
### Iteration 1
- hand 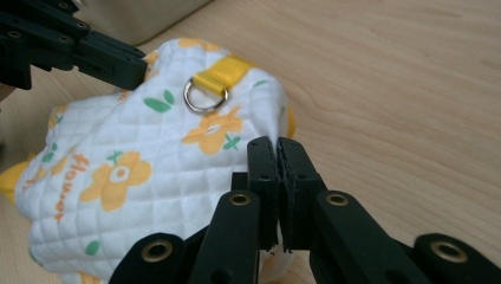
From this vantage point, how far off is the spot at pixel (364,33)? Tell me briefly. 9.4 in or so.
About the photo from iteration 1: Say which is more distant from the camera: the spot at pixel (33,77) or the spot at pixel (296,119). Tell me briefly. Farther: the spot at pixel (33,77)
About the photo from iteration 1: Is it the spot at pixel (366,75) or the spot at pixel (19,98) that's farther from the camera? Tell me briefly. Probably the spot at pixel (19,98).

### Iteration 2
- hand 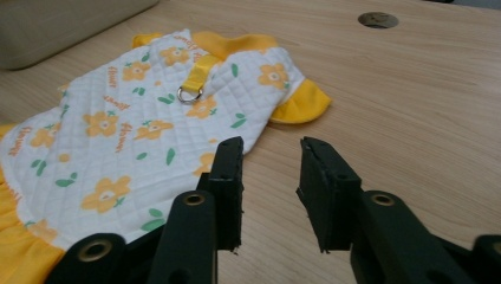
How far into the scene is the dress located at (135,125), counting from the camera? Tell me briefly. The camera is 8.3 in from the dress located at (135,125).
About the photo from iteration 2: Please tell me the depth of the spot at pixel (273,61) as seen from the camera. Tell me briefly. Estimated at 9.1 in.
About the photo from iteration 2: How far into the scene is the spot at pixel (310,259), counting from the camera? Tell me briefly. Somewhere near 5.7 in.
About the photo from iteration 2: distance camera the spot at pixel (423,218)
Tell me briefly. 6.1 in, roughly.
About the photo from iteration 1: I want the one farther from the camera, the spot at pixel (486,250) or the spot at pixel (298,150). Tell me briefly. The spot at pixel (486,250) is more distant.
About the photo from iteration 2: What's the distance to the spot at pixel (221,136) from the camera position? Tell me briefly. Around 7.8 in.
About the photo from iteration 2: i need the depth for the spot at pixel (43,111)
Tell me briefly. 9.9 in.
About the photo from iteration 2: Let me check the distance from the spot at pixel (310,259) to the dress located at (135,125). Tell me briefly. My estimate is 6.5 in.
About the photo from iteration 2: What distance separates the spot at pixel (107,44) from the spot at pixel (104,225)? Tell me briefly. Somewhere around 10.8 in.
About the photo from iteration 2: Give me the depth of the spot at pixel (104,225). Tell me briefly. I'd estimate 6.1 in.
